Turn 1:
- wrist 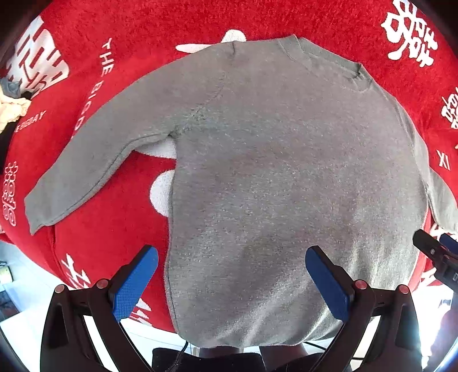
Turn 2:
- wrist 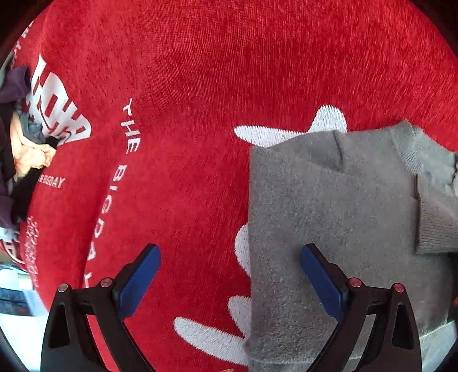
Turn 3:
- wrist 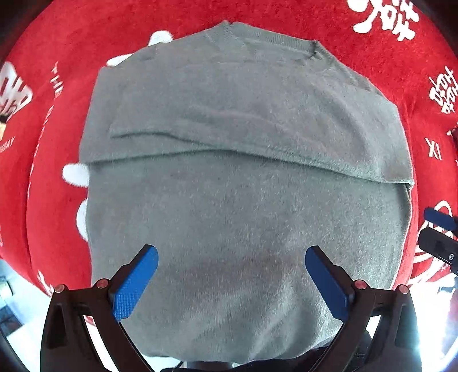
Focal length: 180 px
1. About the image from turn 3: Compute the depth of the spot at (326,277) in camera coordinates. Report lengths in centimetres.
7.9 centimetres.
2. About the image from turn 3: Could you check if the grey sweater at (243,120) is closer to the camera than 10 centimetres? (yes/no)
No.
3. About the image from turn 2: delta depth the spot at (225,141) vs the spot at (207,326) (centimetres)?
7.2 centimetres.
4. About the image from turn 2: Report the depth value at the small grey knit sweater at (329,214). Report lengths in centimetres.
11.7 centimetres.
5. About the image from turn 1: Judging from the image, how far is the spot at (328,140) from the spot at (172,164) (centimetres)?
17.9 centimetres.
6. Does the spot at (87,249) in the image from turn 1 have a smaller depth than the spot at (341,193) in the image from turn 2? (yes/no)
No.
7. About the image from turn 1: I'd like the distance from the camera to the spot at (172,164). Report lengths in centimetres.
17.6 centimetres.
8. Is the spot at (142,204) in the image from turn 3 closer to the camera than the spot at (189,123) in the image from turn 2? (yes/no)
Yes.
